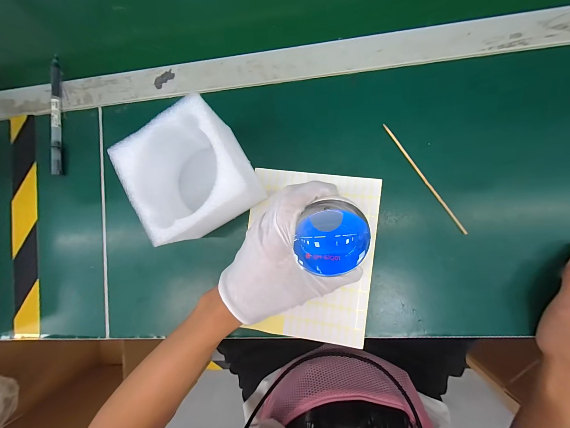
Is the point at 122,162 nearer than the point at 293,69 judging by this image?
Yes

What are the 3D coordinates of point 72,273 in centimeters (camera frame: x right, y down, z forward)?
(-32.0, 9.0, 36.1)

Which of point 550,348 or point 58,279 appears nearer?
point 550,348

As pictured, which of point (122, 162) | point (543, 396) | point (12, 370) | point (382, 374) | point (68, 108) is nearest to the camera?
point (122, 162)

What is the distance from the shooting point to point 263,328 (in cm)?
28.2

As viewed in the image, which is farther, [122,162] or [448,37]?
[448,37]

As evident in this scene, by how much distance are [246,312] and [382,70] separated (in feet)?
0.996

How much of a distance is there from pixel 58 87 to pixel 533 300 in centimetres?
63.1

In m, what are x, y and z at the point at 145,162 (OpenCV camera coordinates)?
(-0.127, -0.047, 0.219)

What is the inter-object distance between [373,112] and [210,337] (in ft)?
0.980

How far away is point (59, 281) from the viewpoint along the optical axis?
34.9 centimetres

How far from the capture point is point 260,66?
297 millimetres

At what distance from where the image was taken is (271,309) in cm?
23.3

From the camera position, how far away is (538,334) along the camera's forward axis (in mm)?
246

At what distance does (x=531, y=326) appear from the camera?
0.252m

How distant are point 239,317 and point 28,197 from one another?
349 millimetres

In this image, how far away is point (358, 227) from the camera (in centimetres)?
21.6

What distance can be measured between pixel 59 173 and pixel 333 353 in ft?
1.626

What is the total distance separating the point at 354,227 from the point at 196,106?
0.576 ft

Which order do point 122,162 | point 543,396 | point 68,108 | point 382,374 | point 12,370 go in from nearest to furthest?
1. point 122,162
2. point 543,396
3. point 68,108
4. point 382,374
5. point 12,370

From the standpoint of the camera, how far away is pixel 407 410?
347mm

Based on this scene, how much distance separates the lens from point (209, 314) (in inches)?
9.55

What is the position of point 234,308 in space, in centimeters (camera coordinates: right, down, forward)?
(-4.9, 9.2, 23.3)
